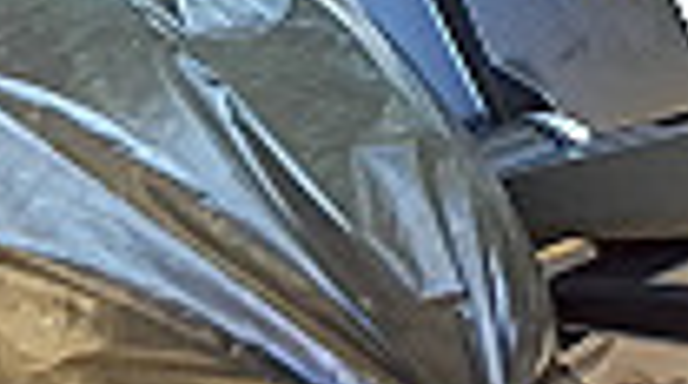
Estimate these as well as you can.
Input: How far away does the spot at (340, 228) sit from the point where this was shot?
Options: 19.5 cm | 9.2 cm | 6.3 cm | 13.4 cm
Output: 13.4 cm
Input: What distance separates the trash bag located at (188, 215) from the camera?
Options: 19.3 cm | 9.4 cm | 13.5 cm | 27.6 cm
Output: 13.5 cm
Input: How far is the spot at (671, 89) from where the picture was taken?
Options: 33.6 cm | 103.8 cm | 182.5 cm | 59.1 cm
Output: 59.1 cm
